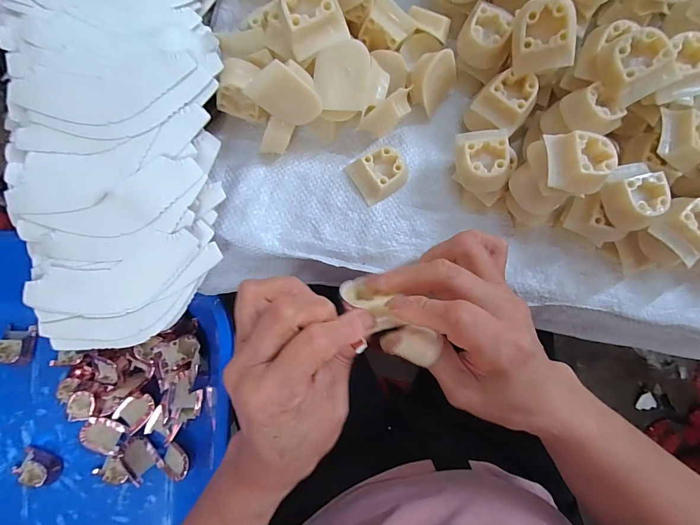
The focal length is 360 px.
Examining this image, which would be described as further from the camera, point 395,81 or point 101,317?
point 395,81

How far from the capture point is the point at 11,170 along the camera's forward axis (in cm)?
23.6

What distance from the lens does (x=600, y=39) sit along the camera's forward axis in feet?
0.850

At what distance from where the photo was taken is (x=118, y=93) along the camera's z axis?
0.785ft

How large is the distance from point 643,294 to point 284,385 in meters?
0.308

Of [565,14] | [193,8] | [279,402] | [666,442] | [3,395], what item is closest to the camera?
[279,402]

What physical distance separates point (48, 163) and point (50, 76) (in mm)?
56

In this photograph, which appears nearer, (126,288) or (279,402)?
(279,402)

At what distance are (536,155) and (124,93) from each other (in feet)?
0.929

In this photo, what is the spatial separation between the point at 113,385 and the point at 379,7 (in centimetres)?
53.2

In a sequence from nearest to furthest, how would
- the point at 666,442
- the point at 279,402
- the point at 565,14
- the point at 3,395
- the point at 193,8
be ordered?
the point at 279,402 → the point at 565,14 → the point at 193,8 → the point at 3,395 → the point at 666,442

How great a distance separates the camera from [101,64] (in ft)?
0.785

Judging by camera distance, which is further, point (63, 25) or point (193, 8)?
point (193, 8)

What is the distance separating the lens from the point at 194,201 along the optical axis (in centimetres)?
25.3

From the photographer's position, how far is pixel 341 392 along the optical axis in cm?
19.9

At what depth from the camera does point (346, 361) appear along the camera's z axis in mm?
205

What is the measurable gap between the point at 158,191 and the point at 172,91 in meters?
0.069

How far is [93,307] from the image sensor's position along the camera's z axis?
0.250 metres

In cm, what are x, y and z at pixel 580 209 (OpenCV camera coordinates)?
(17.0, -3.9, 26.5)

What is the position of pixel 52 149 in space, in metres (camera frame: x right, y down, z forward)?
(-0.198, -0.075, 0.238)

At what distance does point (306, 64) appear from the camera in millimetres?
252

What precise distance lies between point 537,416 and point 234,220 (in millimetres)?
237

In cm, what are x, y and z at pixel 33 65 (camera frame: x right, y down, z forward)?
(-20.8, -12.9, 23.5)
